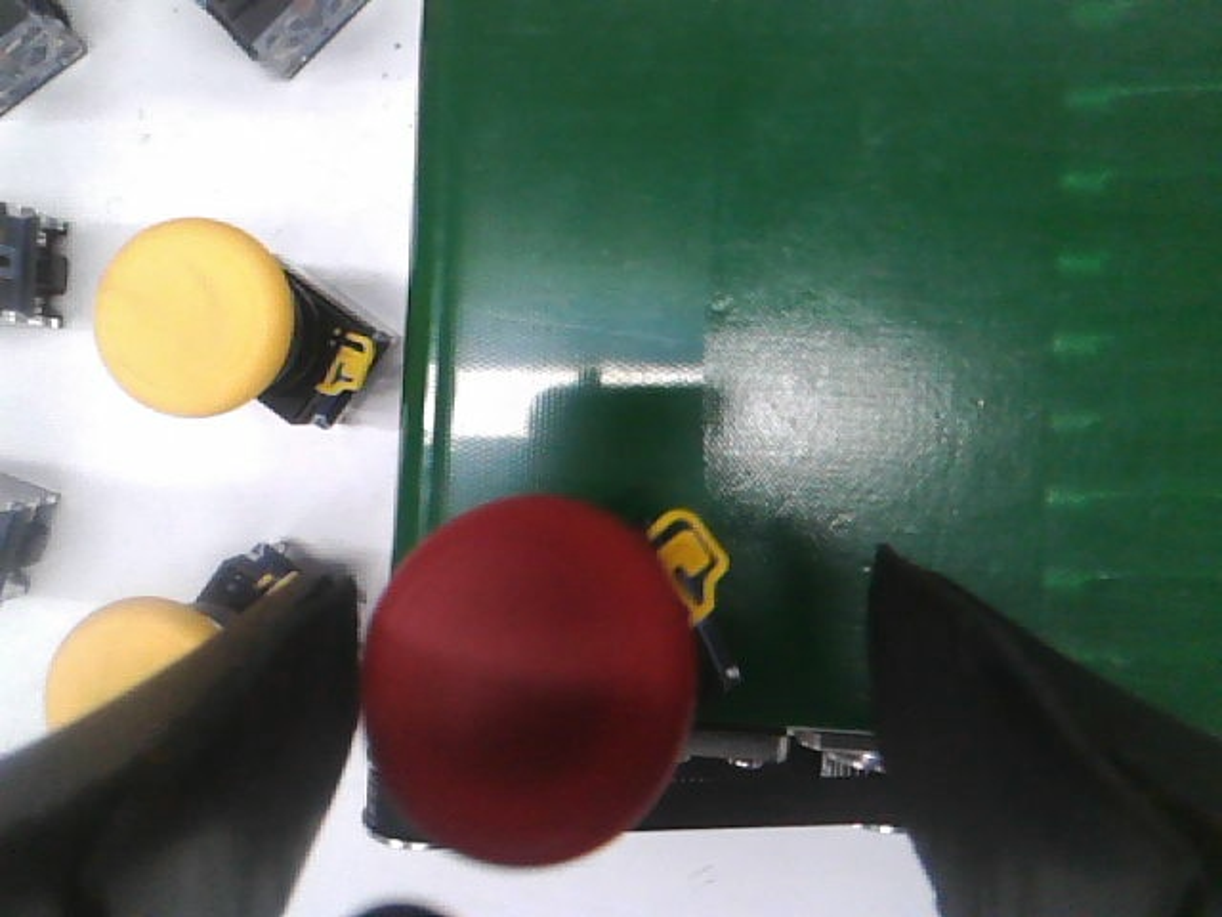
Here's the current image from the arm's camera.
Before the grasp: does the red button @ x=531, y=650 fit within a 0.69 inches grip aperture? (Y/N)
N
